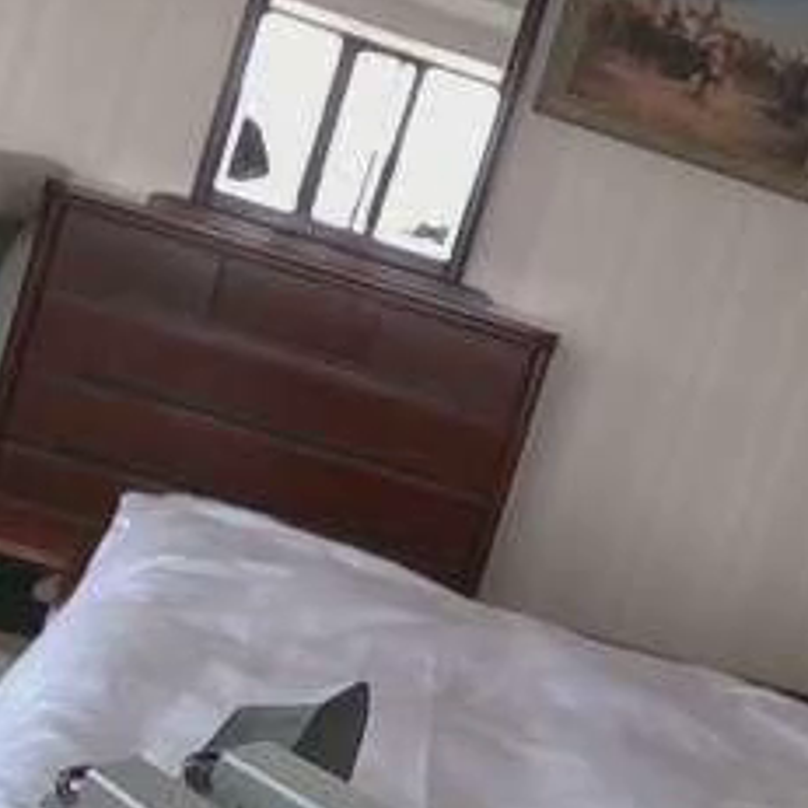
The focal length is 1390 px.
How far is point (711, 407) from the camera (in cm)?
370.9
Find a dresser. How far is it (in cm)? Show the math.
Pixel: (274, 376)
Edges: (11, 333), (515, 468)
Span in pixels = sqrt((515 - 11)^2 + (468 - 333)^2) = 522 px
Real span: about 113.5 cm
Distance = focal length * real span / span in pixels = 1390 * 113.5 / 522 = 302.2 cm
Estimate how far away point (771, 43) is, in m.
3.60
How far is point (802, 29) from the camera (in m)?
3.60
